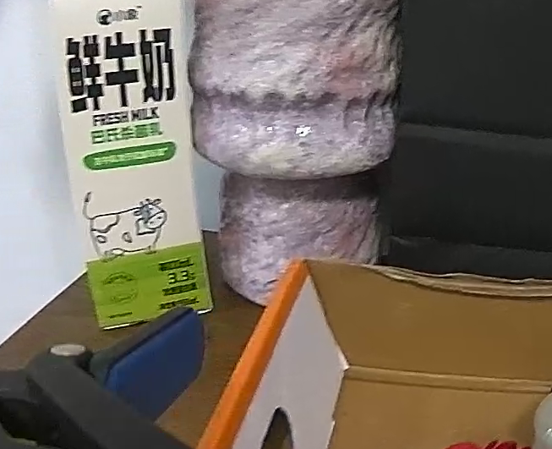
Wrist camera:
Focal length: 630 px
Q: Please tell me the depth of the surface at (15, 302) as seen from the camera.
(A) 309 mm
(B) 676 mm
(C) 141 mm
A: (B)
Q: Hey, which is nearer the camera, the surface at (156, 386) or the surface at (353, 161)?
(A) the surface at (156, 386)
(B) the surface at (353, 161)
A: (A)
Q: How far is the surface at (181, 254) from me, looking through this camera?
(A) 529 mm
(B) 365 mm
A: (B)
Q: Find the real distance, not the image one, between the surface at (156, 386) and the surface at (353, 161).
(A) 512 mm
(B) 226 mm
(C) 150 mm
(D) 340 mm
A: (B)
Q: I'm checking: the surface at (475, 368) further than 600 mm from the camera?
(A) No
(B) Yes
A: (A)
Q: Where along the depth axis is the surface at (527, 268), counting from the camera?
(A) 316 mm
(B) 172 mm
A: (A)
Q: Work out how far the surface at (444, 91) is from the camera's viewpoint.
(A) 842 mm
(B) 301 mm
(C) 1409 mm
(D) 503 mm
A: (B)
